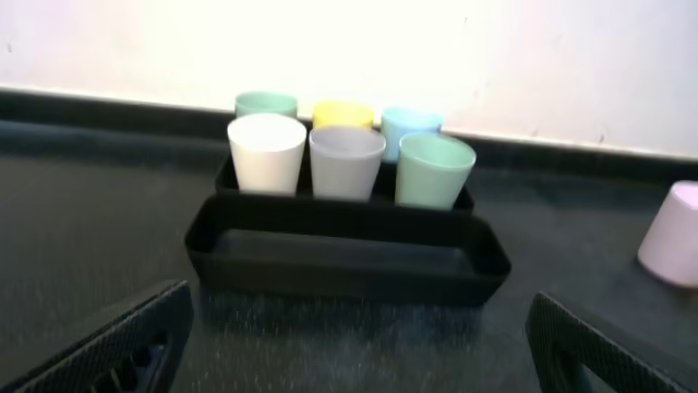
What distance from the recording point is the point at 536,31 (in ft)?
1.448

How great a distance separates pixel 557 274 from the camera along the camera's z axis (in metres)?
0.353

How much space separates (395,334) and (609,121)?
0.467 meters

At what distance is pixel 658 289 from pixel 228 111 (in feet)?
1.787

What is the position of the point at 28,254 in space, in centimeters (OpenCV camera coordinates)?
(-26.9, 4.9, 30.1)

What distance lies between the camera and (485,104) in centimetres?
49.2

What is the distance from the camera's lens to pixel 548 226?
428 mm

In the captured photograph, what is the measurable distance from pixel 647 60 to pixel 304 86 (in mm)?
454

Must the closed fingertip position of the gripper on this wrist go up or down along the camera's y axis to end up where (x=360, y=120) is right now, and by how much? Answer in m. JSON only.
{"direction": "up", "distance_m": 0.135}

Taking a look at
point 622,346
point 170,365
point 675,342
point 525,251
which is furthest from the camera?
point 525,251

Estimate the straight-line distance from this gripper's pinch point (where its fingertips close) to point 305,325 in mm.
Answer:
188

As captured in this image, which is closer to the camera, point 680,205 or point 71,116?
point 680,205

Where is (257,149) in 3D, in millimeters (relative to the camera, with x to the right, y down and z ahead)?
(-75, -44, 321)

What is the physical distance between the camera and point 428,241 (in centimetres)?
35.9

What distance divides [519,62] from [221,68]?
39.8 cm

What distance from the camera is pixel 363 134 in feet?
1.255

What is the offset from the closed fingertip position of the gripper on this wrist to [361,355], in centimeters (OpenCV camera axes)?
(1.4, 7.8, 15.8)

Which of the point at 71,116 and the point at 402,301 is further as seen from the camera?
the point at 71,116

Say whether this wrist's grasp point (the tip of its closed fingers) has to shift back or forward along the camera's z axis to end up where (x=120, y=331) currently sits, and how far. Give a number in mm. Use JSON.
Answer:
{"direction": "back", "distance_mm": 26}

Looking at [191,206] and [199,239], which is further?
[191,206]

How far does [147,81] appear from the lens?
49.2 cm

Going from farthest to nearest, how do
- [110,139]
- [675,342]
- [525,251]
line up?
1. [110,139]
2. [525,251]
3. [675,342]

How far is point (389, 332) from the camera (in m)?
0.274

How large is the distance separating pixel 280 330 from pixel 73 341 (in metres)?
0.218

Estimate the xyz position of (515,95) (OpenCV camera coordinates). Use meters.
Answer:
(0.240, -0.140, 0.485)

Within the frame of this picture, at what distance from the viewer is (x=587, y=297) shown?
0.329 metres

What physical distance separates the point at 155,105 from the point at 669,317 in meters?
0.634
